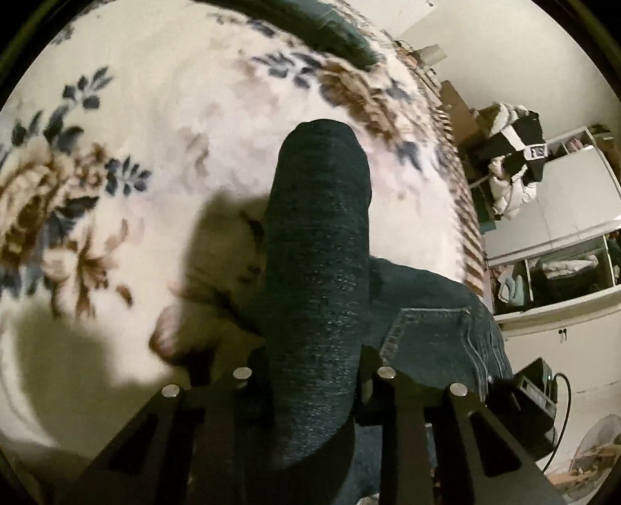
How far away from the viewer does point 285,183 sit? Reply in plain English.
Answer: Relative to the camera, point 285,183 sits at a depth of 8.9 cm.
Could you tell me how far apart point 253,72 and point 312,303 really are? Reply in plain English.
Answer: Point 253,72 and point 312,303 are 21.8 cm apart.
Is point 253,72 more in the foreground than point 153,201?
Answer: no
How far off is point 124,252 from whoever took this picture? Reply in plain English.
Answer: In this image, the depth of point 124,252 is roughly 11.1 cm.
Which of point 233,378 or point 111,195 is the shorter distance from the camera? Reply in plain English.
Answer: Checking point 233,378 against point 111,195, the one with less depth is point 233,378.
What's the camera's distance to point 312,303? Reply in plain English.
Answer: From where the picture was taken, point 312,303 is about 7.6 cm away.
